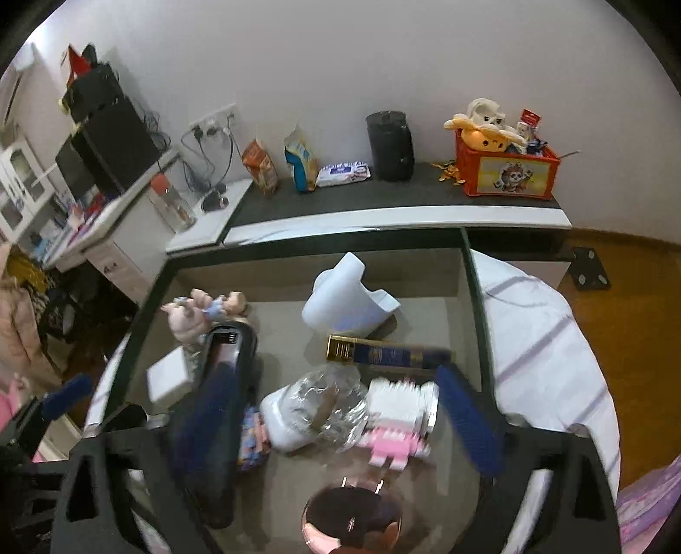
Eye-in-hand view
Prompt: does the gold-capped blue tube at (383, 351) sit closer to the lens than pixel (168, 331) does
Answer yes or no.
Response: Yes.

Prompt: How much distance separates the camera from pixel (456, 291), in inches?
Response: The distance between the lens and pixel (456, 291) is 7.6 in.

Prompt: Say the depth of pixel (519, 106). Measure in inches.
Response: Relative to the camera, pixel (519, 106) sits at a depth of 25.2 in.

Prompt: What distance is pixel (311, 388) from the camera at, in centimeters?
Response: From the viewpoint of this photo, pixel (311, 388) is 15.3 cm away.

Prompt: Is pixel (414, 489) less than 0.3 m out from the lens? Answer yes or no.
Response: Yes.

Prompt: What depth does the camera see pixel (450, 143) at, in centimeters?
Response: The depth of pixel (450, 143) is 83.1 cm.

